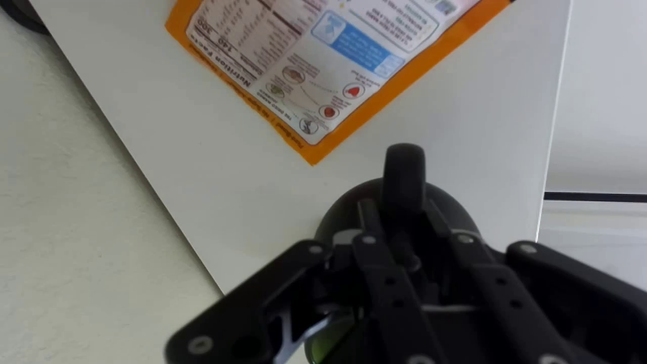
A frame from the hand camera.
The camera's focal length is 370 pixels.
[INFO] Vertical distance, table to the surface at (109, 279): 8.0 cm
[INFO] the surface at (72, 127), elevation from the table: 2.3 cm
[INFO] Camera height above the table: 24.6 cm
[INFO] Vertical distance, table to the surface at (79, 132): 2.0 cm
